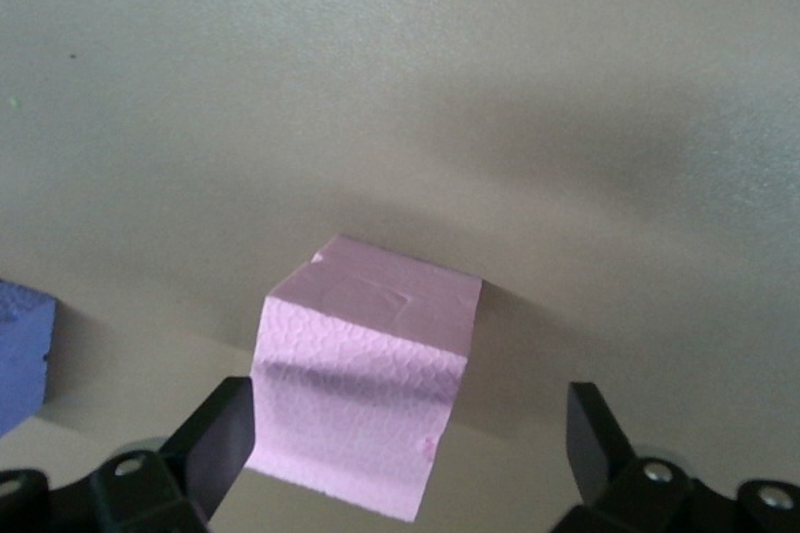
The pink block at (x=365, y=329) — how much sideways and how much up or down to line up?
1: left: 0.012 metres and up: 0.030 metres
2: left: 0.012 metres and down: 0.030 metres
1
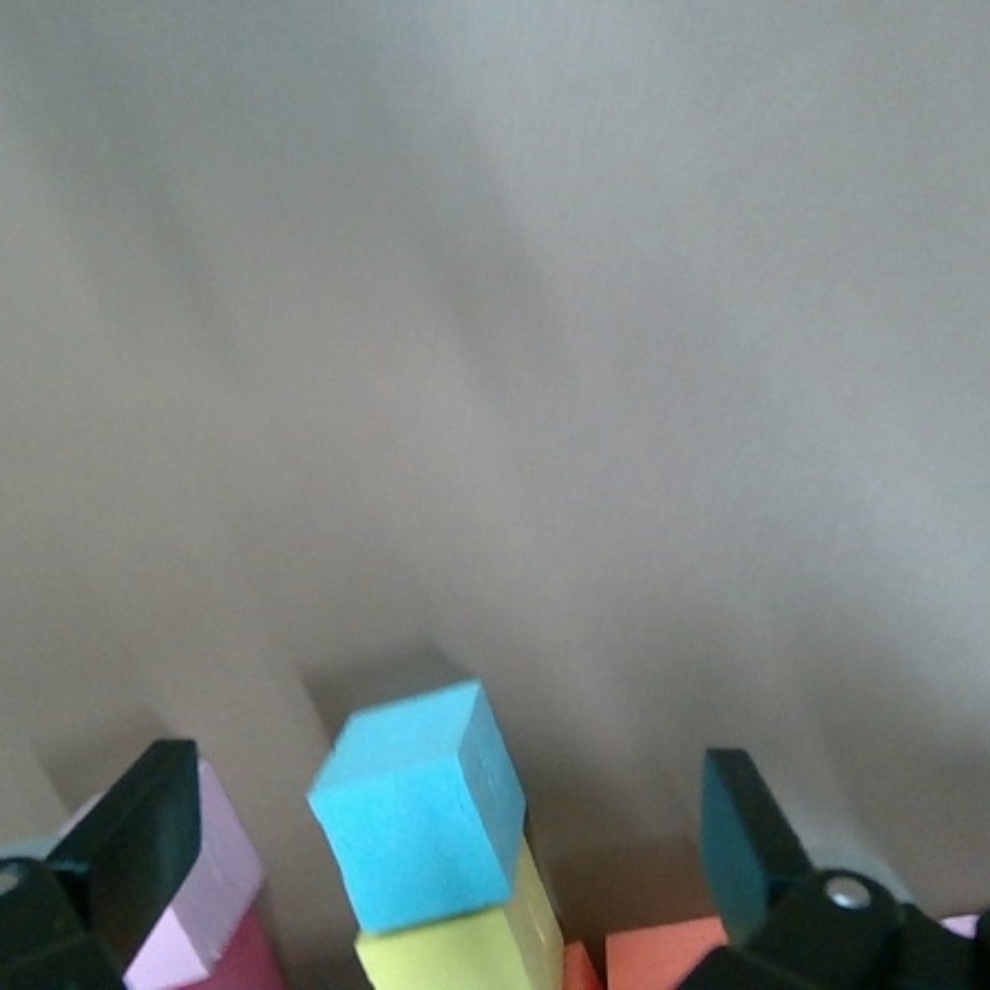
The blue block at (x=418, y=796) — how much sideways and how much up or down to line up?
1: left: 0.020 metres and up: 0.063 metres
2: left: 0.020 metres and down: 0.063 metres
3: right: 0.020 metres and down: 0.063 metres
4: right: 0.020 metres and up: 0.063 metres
2
